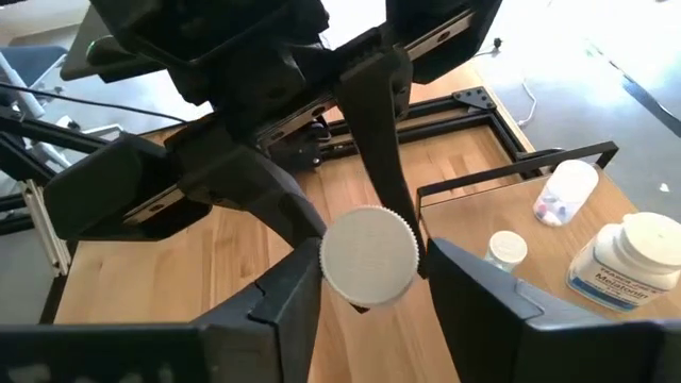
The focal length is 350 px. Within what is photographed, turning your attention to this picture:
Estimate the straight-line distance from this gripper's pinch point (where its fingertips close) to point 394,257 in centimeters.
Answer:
1.2

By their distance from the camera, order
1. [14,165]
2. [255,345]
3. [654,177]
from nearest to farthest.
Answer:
1. [255,345]
2. [14,165]
3. [654,177]

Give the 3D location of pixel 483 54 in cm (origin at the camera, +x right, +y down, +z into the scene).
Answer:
(80.3, -80.5, 201.3)

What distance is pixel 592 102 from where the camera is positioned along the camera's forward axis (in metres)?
1.707

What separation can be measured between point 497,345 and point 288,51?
0.115m

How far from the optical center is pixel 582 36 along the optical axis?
2.004 meters

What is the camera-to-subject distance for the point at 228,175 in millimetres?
139

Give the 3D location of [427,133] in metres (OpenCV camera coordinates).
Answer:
(0.139, -0.100, 0.596)

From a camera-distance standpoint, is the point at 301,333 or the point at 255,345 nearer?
the point at 255,345

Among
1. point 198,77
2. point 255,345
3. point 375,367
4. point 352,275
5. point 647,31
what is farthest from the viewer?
point 647,31

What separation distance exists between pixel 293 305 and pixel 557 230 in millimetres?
324

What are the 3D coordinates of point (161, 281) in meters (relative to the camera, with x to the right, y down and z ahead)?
(-0.270, 0.131, 0.495)

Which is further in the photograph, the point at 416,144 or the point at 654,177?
the point at 654,177

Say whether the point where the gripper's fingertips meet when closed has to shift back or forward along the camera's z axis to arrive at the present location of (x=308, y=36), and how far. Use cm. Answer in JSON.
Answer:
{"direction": "forward", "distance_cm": 2.2}

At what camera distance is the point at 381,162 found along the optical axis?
137 mm

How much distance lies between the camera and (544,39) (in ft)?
6.671

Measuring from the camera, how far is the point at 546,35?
2050mm

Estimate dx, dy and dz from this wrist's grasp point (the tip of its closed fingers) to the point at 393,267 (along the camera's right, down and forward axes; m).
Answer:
(0.002, 0.003, -0.012)

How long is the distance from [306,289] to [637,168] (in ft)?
6.135

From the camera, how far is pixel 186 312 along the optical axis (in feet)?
1.527

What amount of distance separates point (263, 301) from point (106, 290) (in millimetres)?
560

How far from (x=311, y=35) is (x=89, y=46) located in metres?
0.843

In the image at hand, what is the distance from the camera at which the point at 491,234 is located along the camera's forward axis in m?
0.322

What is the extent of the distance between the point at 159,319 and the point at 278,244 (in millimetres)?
187

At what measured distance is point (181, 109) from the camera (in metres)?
0.730

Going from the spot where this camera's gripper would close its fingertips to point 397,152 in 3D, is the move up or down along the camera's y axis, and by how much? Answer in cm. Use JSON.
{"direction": "up", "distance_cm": 3.4}

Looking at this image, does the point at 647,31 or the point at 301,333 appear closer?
the point at 301,333
